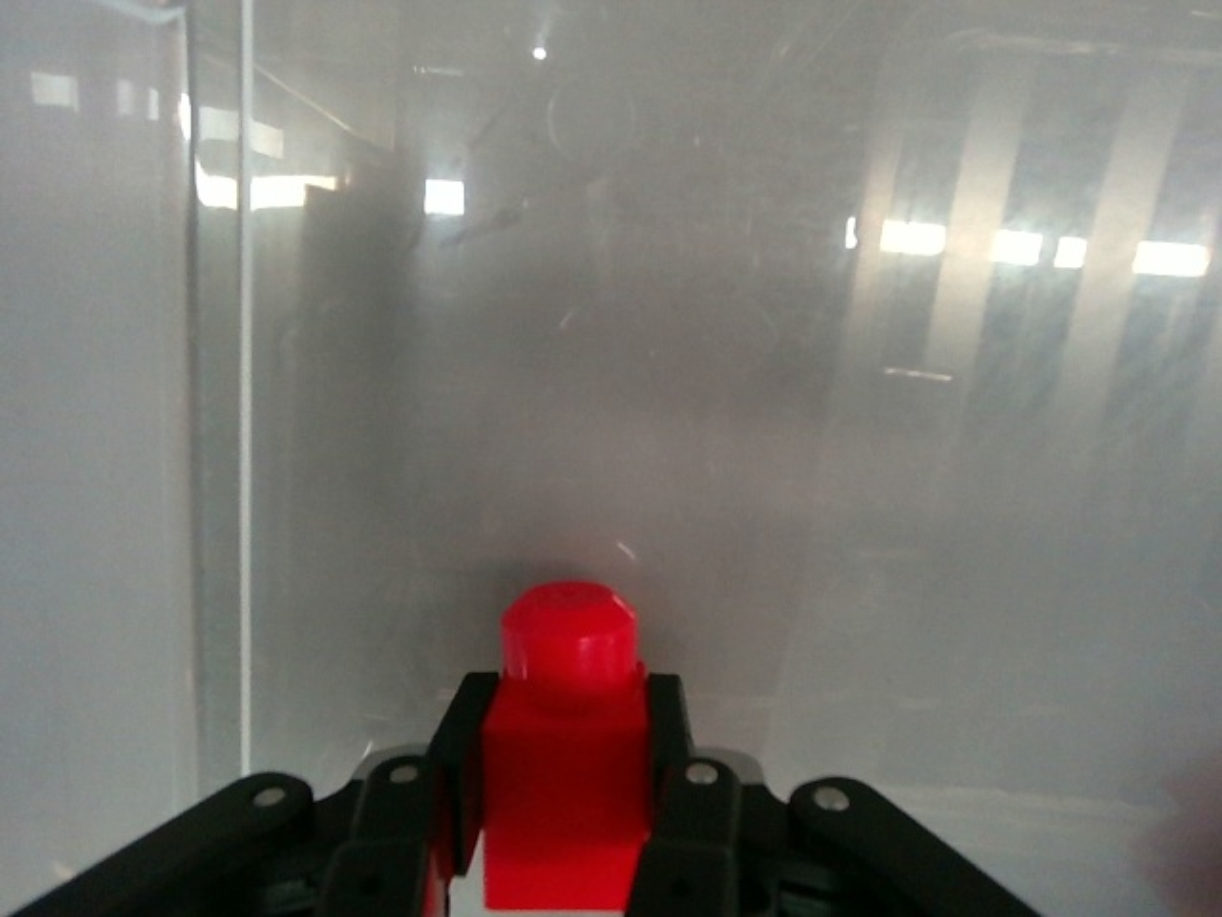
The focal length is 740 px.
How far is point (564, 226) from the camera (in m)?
0.141
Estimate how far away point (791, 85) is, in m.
0.133
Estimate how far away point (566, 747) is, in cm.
12.8
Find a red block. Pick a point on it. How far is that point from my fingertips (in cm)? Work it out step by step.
Where the fingertips would meet: at (570, 746), depth ≈ 16.4 cm
Red block: at (566, 726), depth ≈ 13.0 cm
Ahead = object depth − fingertip depth = 13.0 − 16.4 = -3.4 cm
Right of the fingertips ≈ 0.1 cm
Down from the fingertips ≈ -1.7 cm
Distance = √(ahead² + right² + down²) = √((-3.4)² + 0.1² + (-1.7)²) = 3.8 cm
